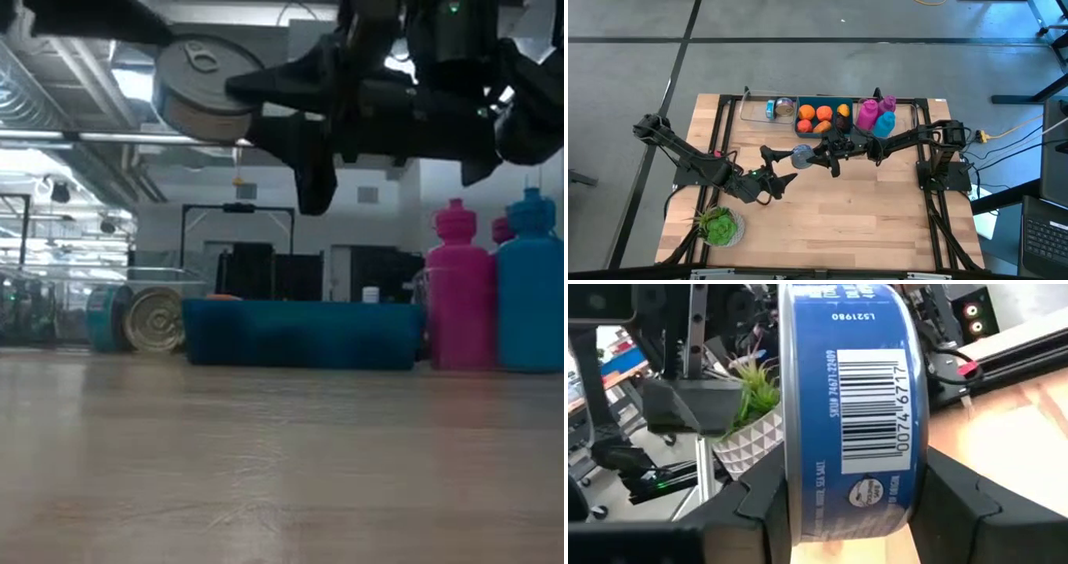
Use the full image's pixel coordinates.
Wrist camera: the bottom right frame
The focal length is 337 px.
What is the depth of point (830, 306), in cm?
8.6
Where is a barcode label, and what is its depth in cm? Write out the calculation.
Pixel: (877, 410)
Edges: (873, 348), (878, 470)
Apparent size = √((878 - 873)² + (470 - 348)²) = 122 px
Actual size ≈ 2.9 cm
Depth = focal length × actual size / apparent size = 337 × 2.9 / 122 = 8.0 cm
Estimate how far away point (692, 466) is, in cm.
70.6
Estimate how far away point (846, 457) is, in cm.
7.6
